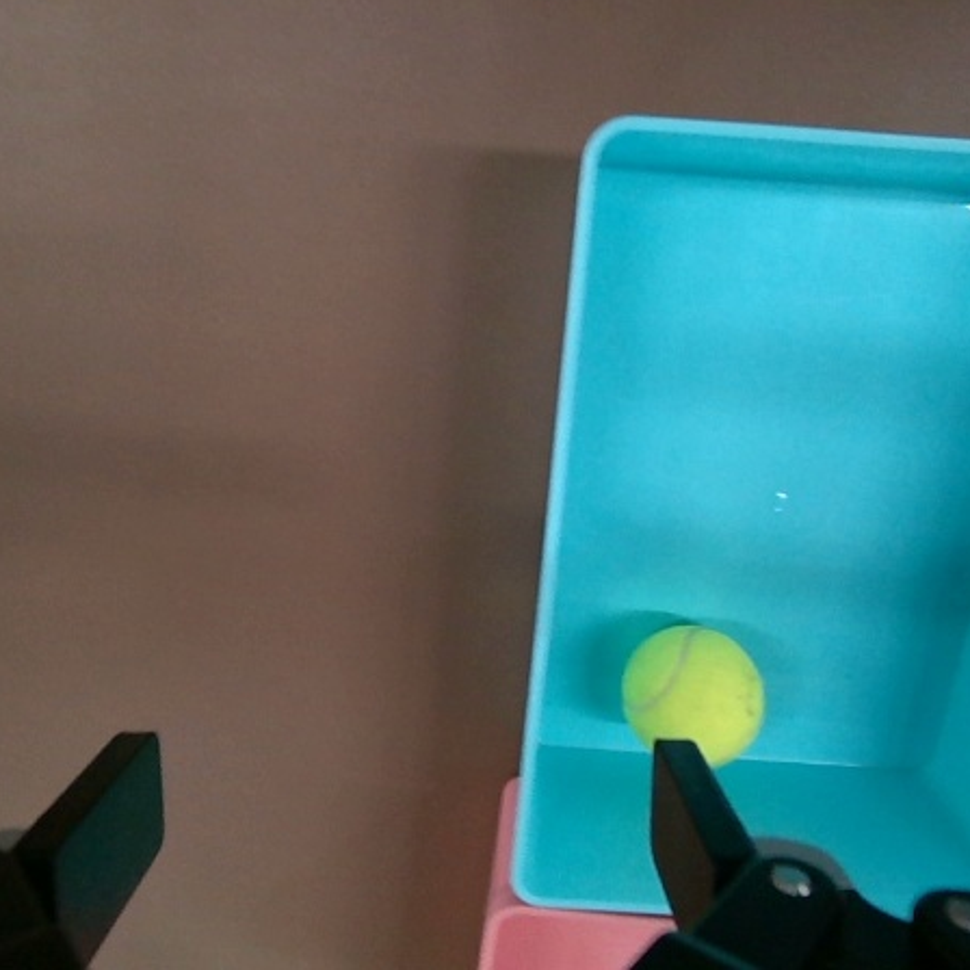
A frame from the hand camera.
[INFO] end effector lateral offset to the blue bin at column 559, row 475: right by 4.5 cm
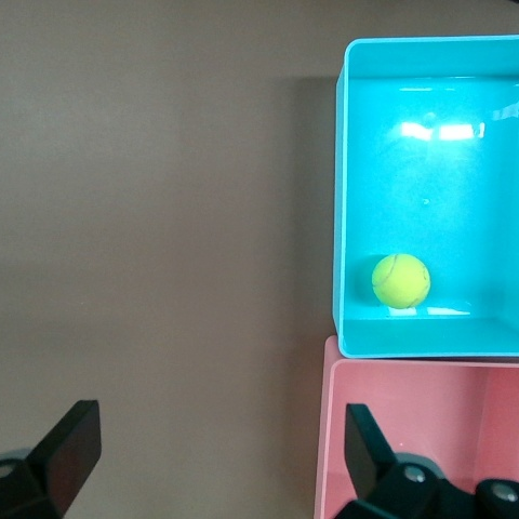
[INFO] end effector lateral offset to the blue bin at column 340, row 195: right by 11.0 cm
